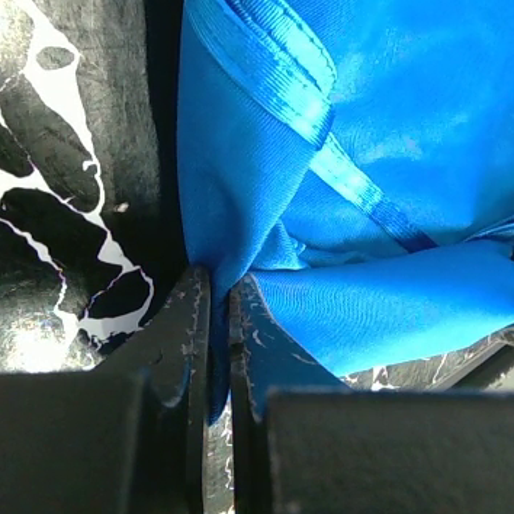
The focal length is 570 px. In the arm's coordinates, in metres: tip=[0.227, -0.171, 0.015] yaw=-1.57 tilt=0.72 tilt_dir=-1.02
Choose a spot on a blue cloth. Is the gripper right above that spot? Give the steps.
Blue cloth: at (405, 98)
Going straight down, the gripper lands at: (206, 267)
Error right in the picture: about 0.074 m
Error up in the picture: about 0.035 m
Picture right, in the arm's axes = (cos(yaw), sin(yaw)) = (cos(-1.57), sin(-1.57)) = (0.001, -1.000)
Picture up, in the arm's axes = (-sin(yaw), cos(yaw)) = (1.000, 0.001)
Move = error right * picture right + error up * picture up = 0.074 * (0.001, -1.000) + 0.035 * (1.000, 0.001) = (0.035, -0.074) m
Goal = tip + move = (0.227, -0.171) + (0.035, -0.074) = (0.262, -0.245) m
Distance to move = sqrt(0.035^2 + (-0.074)^2) = 0.082 m
Lined up (within 0.02 m)? 0.082 >= 0.02, so no
